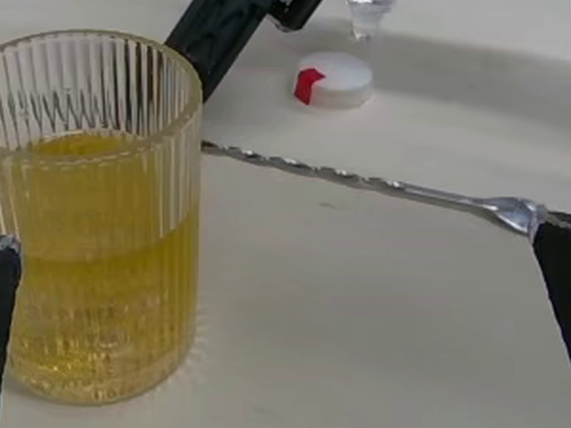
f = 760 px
How broad is the white cap?
(1) 1.5 inches
(2) 2.1 inches
(3) 0.7 inches
(4) 1.0 inches
(1)
depth of the white cap
(1) 9.2 inches
(2) 14.4 inches
(2)
